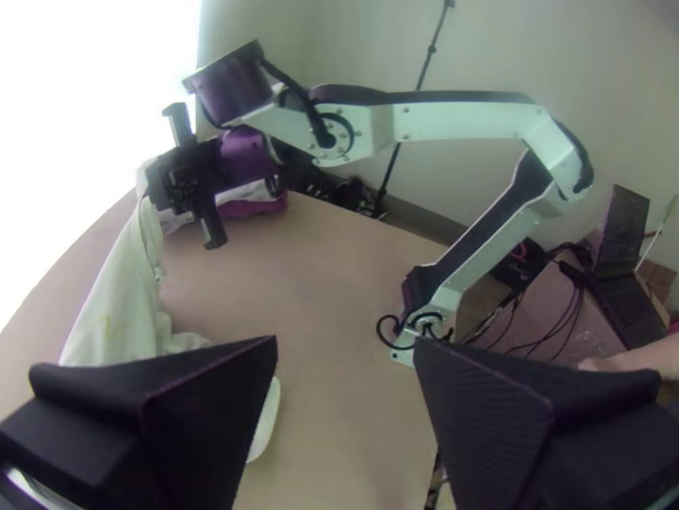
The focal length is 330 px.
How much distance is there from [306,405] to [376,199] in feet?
5.98

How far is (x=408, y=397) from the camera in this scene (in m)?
0.45

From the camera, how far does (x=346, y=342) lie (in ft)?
1.63

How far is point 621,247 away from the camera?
0.60 meters

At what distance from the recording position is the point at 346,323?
520 millimetres

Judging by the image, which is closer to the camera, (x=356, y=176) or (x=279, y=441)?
(x=279, y=441)

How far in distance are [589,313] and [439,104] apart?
0.68 metres

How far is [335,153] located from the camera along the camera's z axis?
0.28m

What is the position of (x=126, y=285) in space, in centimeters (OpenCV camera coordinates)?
(-25.9, 3.6, 33.4)

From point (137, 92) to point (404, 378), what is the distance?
0.95 meters

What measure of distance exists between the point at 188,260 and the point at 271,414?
31.0 centimetres

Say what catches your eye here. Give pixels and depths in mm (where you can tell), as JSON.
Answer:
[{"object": "laptop", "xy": [623, 273], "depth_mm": 630}, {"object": "t-shirt", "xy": [117, 301]}]

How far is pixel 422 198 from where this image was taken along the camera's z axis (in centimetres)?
199.4

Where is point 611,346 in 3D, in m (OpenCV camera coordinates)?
(0.664, 0.219, 0.563)

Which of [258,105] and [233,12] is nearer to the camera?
[258,105]

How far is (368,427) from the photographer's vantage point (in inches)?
16.05

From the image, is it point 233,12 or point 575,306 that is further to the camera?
point 233,12

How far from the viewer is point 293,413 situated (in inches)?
15.86
